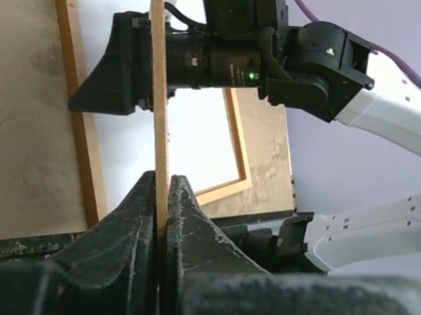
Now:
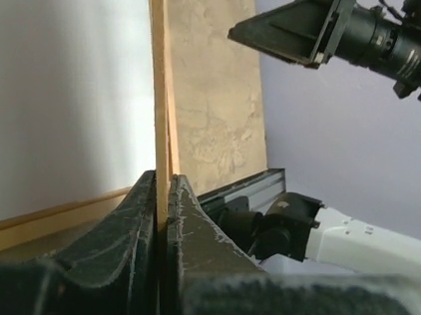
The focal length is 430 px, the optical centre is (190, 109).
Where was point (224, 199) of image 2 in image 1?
[247, 228]
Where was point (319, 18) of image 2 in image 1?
moved
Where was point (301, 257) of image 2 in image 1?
[311, 273]
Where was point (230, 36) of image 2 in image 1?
moved
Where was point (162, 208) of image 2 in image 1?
on the gripper
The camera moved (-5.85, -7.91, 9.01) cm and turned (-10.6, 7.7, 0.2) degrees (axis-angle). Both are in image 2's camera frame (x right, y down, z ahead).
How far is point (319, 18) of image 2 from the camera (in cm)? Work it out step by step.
Match in image 1: it moved, so can't triangulate
Estimated depth ~ 41.0 cm
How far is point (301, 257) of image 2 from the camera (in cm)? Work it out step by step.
Match in image 1: (311, 273)
Lens distortion: small
Without the rotation = (311, 273) rotated by (10.6, -7.7, -0.2) degrees = (246, 183)
Shift in y = 183 - 257 = -74 px
Pixels from centre = 183 - 109 = 74 px
Depth = (focal length * move down - pixels from centre * move ahead) / shift = (430 * (-7.91) - 74 * 9.01) / (-74) = (-3401.3 - 666.74) / (-74) = -4068.04 / (-74) = 55.0 cm
